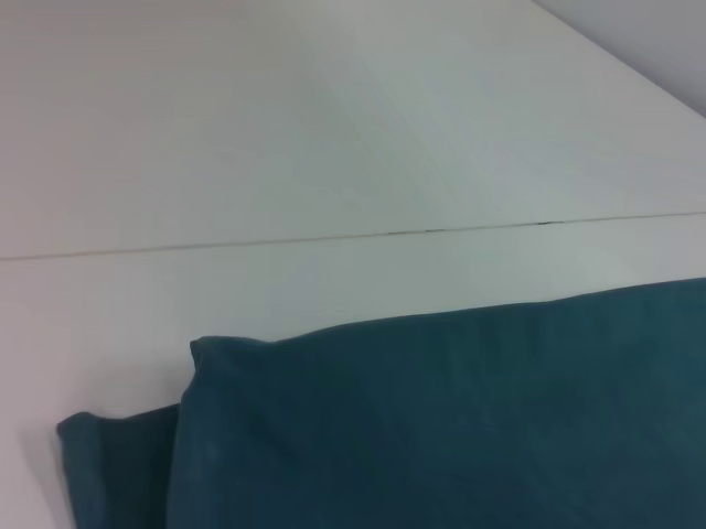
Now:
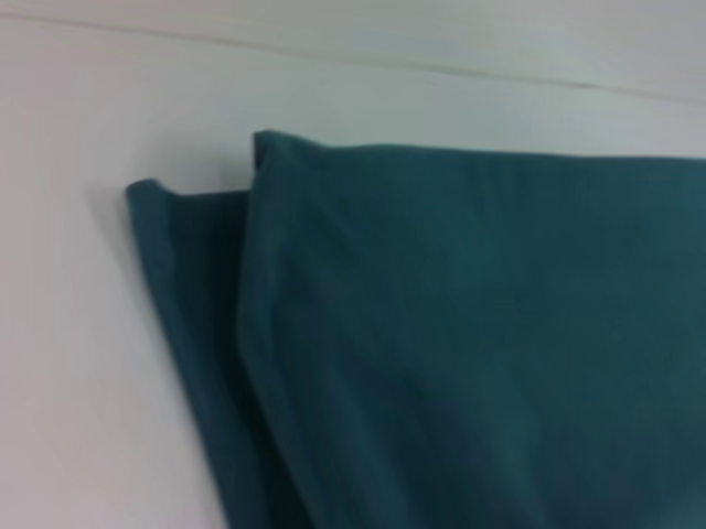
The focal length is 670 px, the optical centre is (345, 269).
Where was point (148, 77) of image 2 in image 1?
[91, 299]
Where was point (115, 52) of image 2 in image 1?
[58, 280]
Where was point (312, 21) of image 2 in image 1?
[262, 212]
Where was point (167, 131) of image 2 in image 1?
[109, 352]
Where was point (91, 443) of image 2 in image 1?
out of view
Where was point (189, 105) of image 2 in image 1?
[133, 320]
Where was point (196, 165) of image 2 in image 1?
[140, 383]
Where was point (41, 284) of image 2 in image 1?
out of view
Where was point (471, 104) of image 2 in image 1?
[430, 265]
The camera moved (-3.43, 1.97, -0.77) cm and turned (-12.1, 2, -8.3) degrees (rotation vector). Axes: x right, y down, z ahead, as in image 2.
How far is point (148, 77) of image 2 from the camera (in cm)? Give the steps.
Same point in image 1: (91, 299)
Lens distortion: small
With the camera's turn undone = (91, 299) rotated by (12.1, -2, 8.3) degrees = (67, 116)
Disparity in x = 67 − 148 = -81 px
Pixels from centre = 67 − 345 = -278 px
Depth = (focal length × move right − pixels from centre × move ahead) / disparity = (670 × (-3.43) − (-278) × (-0.77)) / (-81) = (-2298.1 − 214.06) / (-81) = -2512.16 / (-81) = 31.0 cm
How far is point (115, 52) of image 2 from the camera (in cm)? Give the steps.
Same point in image 1: (58, 280)
Lens distortion: small
With the camera's turn undone = (58, 280) rotated by (12.1, -2, 8.3) degrees = (34, 91)
Disparity in x = 34 − 115 = -81 px
Pixels from centre = 34 − 345 = -311 px
Depth = (focal length × move right − pixels from centre × move ahead) / disparity = (670 × (-3.43) − (-311) × (-0.77)) / (-81) = (-2298.1 − 239.47) / (-81) = -2537.57 / (-81) = 31.3 cm
